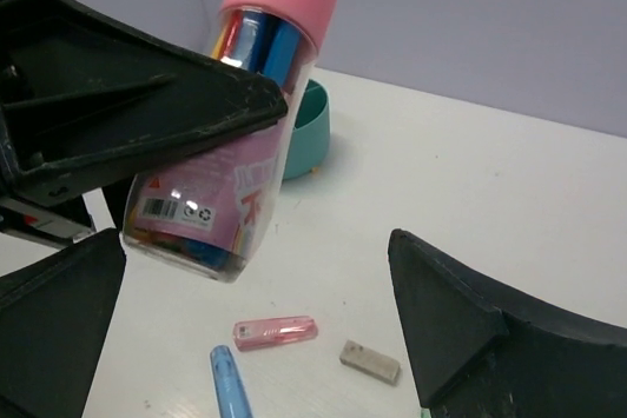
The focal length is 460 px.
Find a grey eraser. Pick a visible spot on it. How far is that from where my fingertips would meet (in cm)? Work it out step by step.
Where the fingertips would meet: at (253, 242), depth ≈ 14.9 cm
Grey eraser: at (360, 357), depth ≈ 44.1 cm
Ahead = object depth - fingertip depth = 44.1 - 14.9 = 29.2 cm
Right of the fingertips ≈ 9.0 cm
Down from the fingertips ≈ 14.8 cm
Straight-line distance = sqrt(ahead^2 + right^2 + down^2) = sqrt(29.2^2 + 9.0^2 + 14.8^2) = 34.0 cm
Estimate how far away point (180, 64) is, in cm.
14.7
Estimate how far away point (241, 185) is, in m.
0.148
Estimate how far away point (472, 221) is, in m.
0.551
